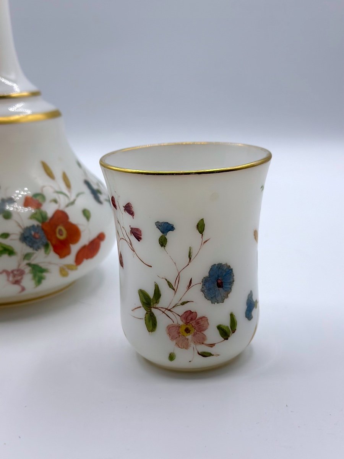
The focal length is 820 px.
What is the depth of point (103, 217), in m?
0.47
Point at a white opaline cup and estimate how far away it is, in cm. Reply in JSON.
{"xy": [188, 248], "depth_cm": 35.1}
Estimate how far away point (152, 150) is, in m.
0.41
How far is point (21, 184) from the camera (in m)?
0.44
